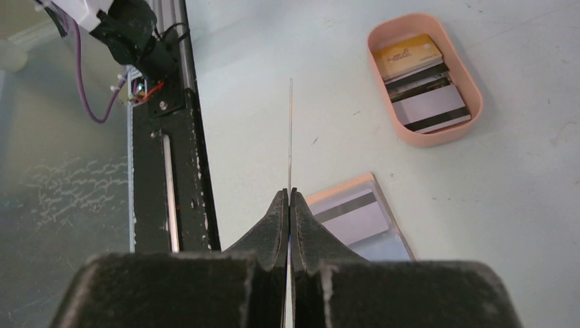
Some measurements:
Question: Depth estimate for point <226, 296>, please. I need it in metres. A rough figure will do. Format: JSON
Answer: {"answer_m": 0.03}

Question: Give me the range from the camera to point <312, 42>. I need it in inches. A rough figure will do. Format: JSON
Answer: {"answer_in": 19}

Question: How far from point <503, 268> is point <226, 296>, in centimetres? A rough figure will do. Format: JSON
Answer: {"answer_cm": 38}

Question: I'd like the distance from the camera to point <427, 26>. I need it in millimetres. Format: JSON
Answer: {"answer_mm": 415}

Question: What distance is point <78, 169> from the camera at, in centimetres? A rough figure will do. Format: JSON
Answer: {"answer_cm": 52}

